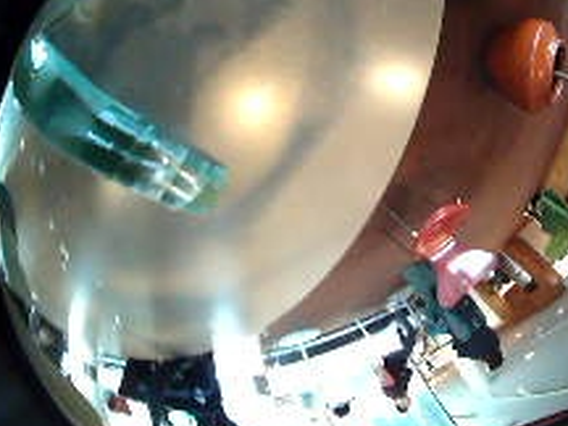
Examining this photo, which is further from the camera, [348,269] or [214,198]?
[348,269]

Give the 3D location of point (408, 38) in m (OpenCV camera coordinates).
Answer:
(0.070, -0.111, 0.077)

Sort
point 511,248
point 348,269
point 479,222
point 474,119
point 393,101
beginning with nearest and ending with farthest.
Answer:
point 393,101, point 474,119, point 348,269, point 479,222, point 511,248

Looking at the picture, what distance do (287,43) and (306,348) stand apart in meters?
3.791

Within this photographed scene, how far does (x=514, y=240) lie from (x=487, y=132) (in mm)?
7147

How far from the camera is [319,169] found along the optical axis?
0.430 ft

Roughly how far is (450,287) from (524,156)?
268.4cm

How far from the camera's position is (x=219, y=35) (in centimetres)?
7.4

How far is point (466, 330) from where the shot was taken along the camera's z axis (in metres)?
1.295

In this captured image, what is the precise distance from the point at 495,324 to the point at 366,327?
15.740ft

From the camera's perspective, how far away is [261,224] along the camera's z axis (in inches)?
6.01

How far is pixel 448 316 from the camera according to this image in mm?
1529

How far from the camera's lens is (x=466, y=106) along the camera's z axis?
2.708 feet

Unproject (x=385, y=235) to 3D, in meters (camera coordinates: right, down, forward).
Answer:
(0.840, 0.208, 1.520)

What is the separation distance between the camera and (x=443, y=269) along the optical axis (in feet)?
3.139

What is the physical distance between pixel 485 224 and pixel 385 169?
375.0 centimetres

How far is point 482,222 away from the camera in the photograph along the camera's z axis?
204.0 centimetres

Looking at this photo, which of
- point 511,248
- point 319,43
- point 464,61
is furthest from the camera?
point 511,248

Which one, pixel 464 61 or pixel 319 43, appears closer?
pixel 319 43

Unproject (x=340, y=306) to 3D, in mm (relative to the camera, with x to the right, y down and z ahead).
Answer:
(635, 1169, 2268)

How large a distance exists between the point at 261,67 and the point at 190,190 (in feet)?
0.231

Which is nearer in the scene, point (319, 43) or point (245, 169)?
point (319, 43)

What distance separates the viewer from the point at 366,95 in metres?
0.102
